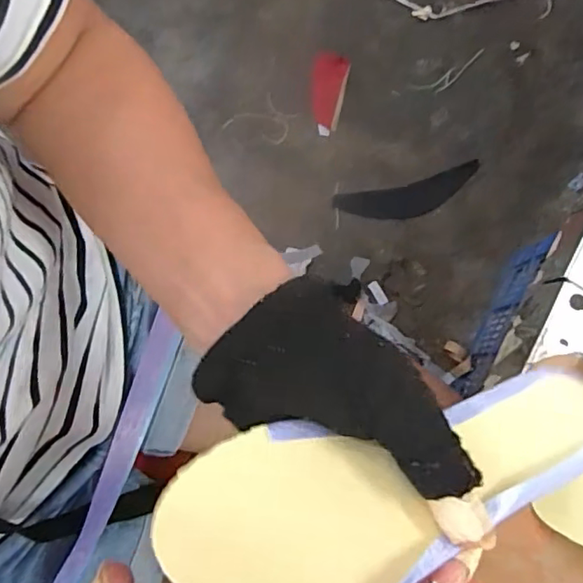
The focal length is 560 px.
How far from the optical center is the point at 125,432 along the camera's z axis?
1.313 ft

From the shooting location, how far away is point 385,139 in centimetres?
110.2

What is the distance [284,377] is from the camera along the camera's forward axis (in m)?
0.207

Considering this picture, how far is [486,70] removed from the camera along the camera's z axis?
113.2 cm

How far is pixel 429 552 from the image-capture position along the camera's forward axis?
0.189m

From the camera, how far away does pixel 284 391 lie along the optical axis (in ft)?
0.681

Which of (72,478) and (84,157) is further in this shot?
(72,478)

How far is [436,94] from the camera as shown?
3.668ft

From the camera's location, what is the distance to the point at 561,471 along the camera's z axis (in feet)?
0.739

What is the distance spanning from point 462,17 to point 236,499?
1197 mm

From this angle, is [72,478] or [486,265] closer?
[72,478]

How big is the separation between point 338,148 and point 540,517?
893 mm

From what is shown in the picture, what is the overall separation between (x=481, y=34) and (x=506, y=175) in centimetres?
29.7

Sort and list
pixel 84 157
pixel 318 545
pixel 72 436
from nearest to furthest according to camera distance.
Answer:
pixel 318 545 < pixel 84 157 < pixel 72 436

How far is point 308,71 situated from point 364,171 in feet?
0.766

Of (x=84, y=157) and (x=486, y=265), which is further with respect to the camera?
(x=486, y=265)

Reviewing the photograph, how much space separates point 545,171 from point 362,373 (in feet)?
3.406

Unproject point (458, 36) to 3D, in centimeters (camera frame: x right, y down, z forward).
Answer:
(34.0, -52.0, 113.9)

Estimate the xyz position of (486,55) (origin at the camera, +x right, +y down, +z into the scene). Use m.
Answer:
(0.396, -0.479, 1.134)

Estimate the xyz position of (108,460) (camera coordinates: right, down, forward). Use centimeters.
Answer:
(-12.8, 11.8, 39.2)

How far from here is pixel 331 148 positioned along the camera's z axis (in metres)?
1.107

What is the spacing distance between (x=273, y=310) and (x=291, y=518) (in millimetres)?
74

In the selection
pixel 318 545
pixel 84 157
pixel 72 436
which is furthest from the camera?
pixel 72 436
